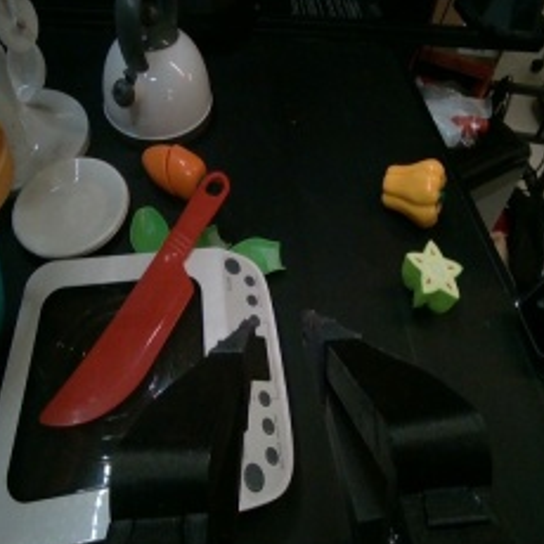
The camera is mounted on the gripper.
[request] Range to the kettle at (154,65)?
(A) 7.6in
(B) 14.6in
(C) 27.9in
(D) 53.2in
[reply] (B)
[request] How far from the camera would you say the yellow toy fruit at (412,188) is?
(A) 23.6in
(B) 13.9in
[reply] (B)
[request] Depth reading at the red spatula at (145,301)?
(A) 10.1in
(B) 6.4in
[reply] (A)
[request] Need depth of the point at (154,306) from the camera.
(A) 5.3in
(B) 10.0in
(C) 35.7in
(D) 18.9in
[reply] (B)
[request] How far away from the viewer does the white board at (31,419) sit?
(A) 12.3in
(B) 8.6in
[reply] (B)
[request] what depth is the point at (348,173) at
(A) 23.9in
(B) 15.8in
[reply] (B)
